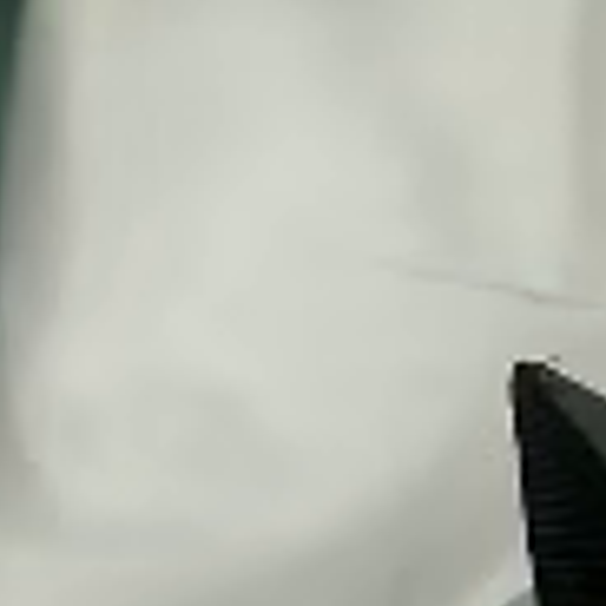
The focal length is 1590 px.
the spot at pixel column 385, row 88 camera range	22.7 centimeters
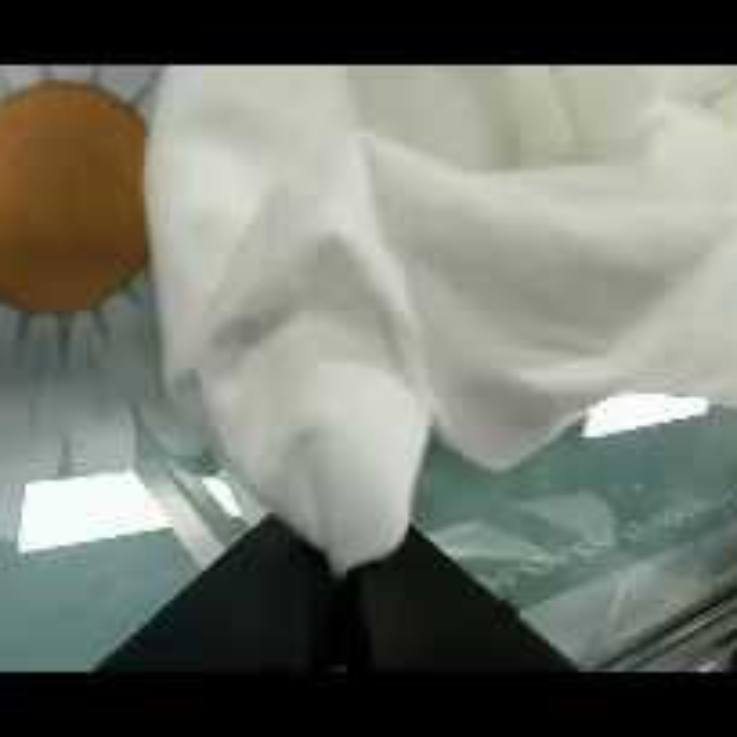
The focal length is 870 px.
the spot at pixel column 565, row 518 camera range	32.6 centimeters
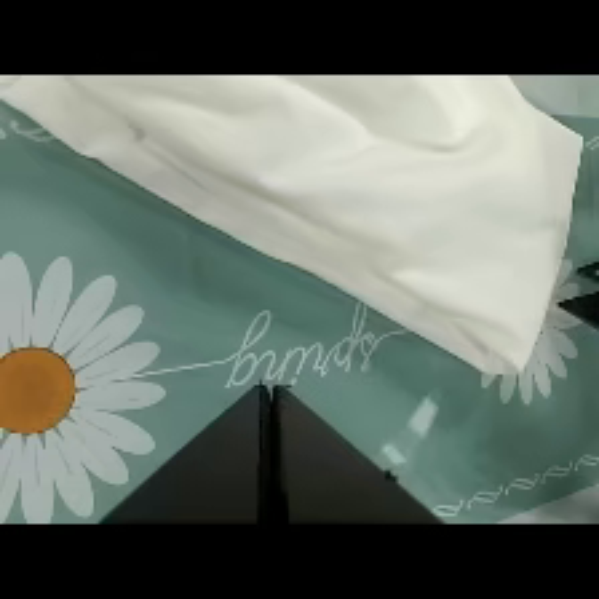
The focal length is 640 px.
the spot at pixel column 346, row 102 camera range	36.6 centimeters
